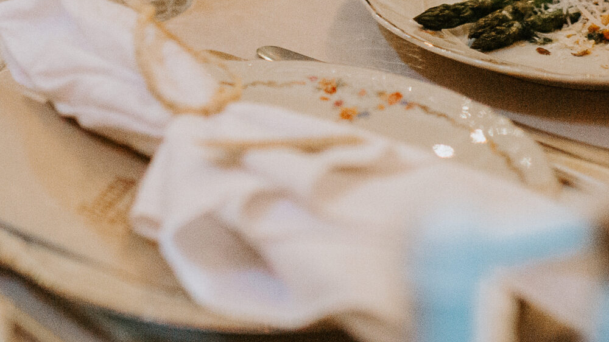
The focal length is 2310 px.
Question: ok so the spot at pixel x=232, y=175 and the spot at pixel x=307, y=18, which one is further away from the camera in this shot
Answer: The spot at pixel x=307, y=18.

Question: Camera distance of the crumpled white napkin at x=290, y=189, in cm? Round it. Don't use digits.
Answer: Eighty-two centimetres.

Question: How far off is the vintage porcelain plate at x=332, y=103 from whoever took this picture, in cm? Round it. Don't use digits.
Answer: Ninety-one centimetres.

Question: I'd like the distance from the camera to the spot at pixel x=97, y=74. Use cm. Round it. Don't use digits.
Answer: Eighty-nine centimetres.

Question: How far is the vintage porcelain plate at x=332, y=103 from the crumpled white napkin at x=290, y=189, in cm? Round it. Don't use digits.
Answer: Ten centimetres.

Question: How much distance separates the camera from the spot at pixel x=290, y=257, in cm? Round it. Don't use digits.
Answer: Eighty centimetres.

Question: How far is the spot at pixel x=97, y=74 to the spot at pixel x=307, y=18, in cm? Round it. Don't use digits.
Answer: Eighteen centimetres.

